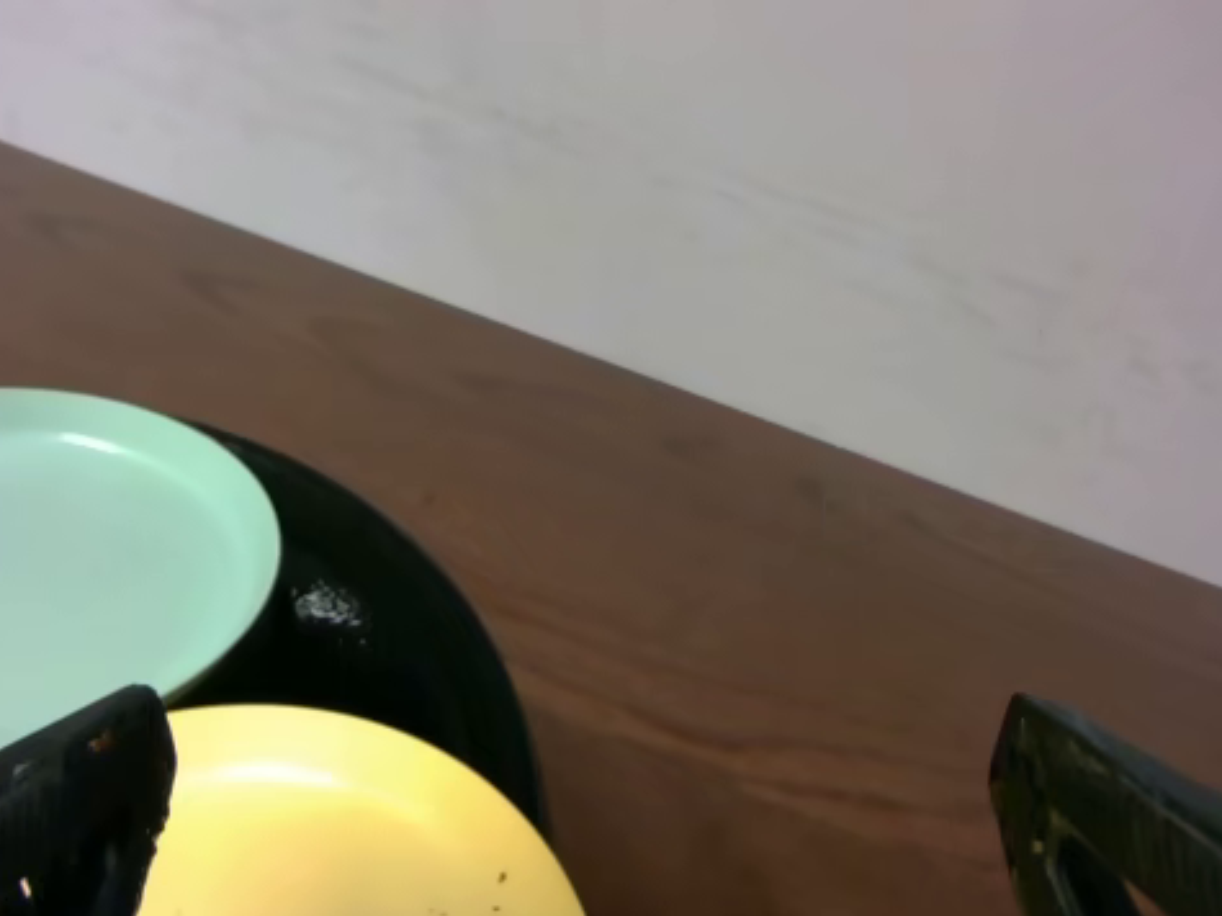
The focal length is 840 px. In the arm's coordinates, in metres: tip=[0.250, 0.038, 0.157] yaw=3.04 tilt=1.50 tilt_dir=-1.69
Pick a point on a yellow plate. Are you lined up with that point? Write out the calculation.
Yellow plate: pixel (351, 824)
Spot straight below the gripper: below the picture
Error right in the picture: about -0.031 m
Error up in the picture: about 0.095 m
Picture right, in the arm's axes = (cos(yaw), sin(yaw)) = (cos(3.04), sin(3.04)) = (-0.995, 0.101)
Picture up, in the arm's axes = (-sin(yaw), cos(yaw)) = (-0.101, -0.995)
Move = error right * picture right + error up * picture up = -0.031 * (-0.995, 0.101) + 0.095 * (-0.101, -0.995) = (0.021, -0.098) m
Goal = tip + move = (0.250, 0.038) + (0.021, -0.098) = (0.271, -0.060) m
Distance to move = sqrt(0.021^2 + (-0.098)^2) = 0.100 m
Lined up (within 0.02 m)? 0.100 >= 0.02, so no
